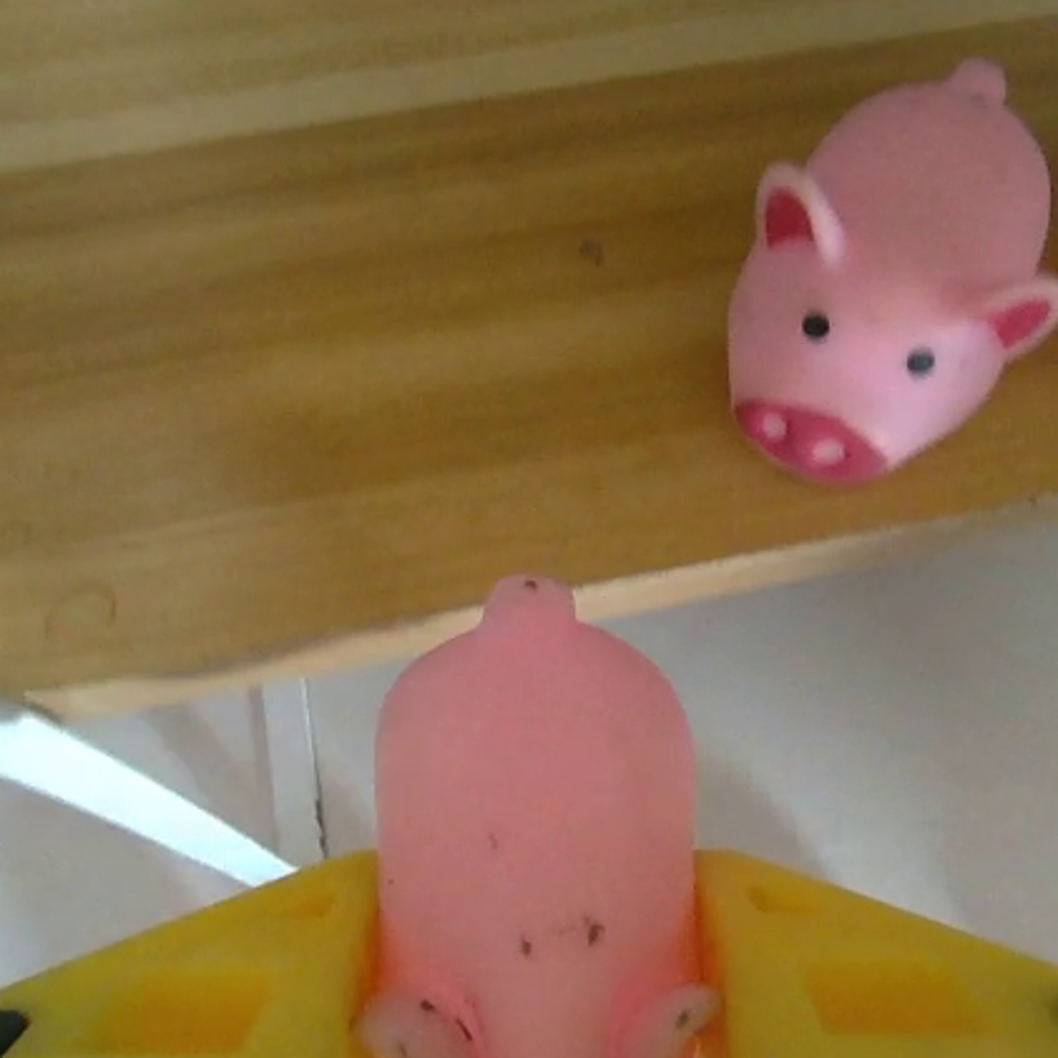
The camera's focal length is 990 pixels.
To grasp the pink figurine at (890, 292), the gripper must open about 4.1 cm.
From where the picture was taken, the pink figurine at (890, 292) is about 10.1 cm away.
